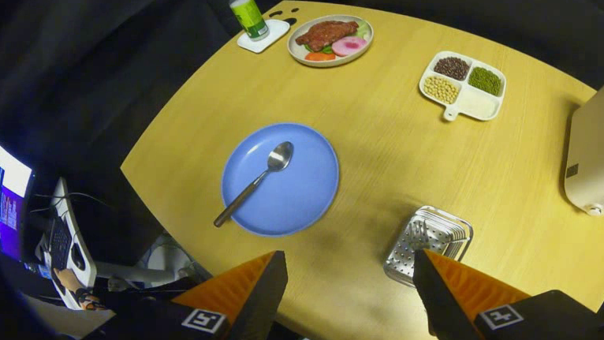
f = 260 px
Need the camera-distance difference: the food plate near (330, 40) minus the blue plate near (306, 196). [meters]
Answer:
0.117
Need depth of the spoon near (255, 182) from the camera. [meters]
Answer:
0.412
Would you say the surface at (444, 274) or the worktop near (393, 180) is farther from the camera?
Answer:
worktop near (393, 180)
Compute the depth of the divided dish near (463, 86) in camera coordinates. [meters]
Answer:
0.370
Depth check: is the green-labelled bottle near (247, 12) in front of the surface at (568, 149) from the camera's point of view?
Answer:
Nope
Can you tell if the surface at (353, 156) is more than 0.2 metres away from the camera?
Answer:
Yep
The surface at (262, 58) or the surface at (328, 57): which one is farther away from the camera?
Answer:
surface at (262, 58)
